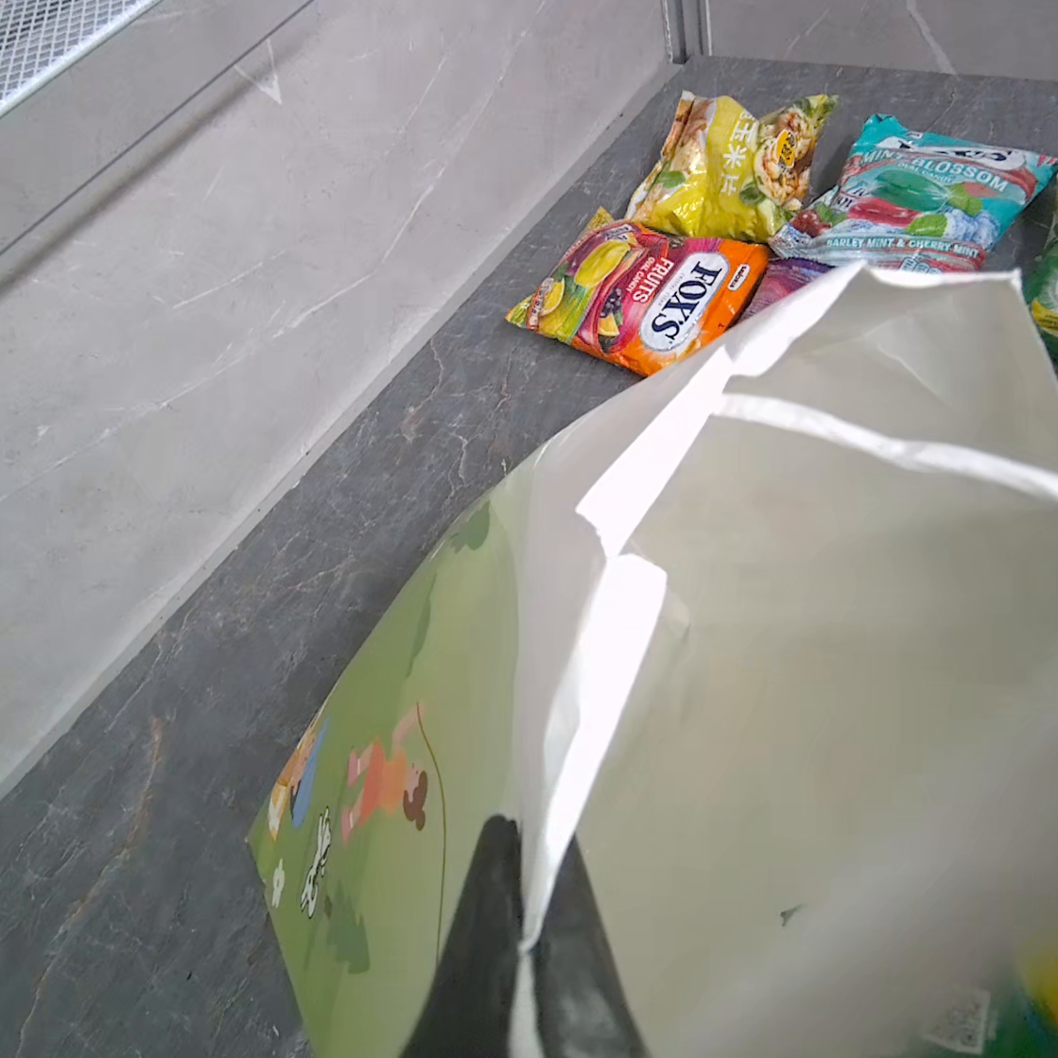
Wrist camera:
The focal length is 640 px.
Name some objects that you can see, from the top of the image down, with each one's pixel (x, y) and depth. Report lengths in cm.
1. yellow candy bag: [720, 171], 49.1 cm
2. orange candy bag: [639, 299], 46.5 cm

